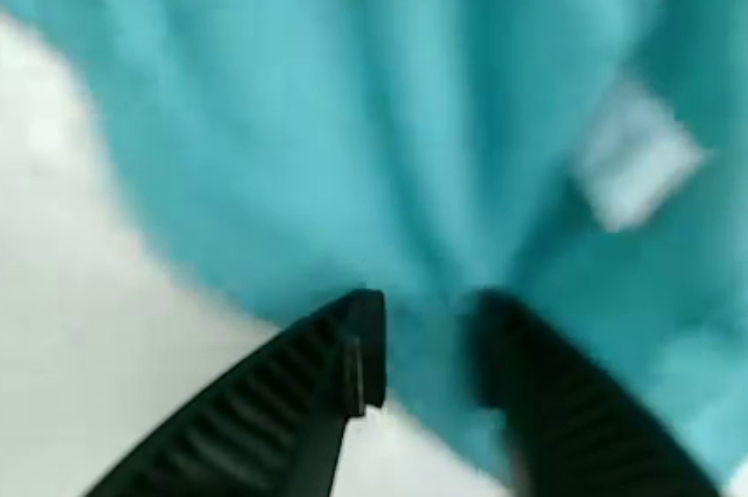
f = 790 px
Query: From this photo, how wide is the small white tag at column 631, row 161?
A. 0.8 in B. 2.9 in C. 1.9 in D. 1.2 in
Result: A
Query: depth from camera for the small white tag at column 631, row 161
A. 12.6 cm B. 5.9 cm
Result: A
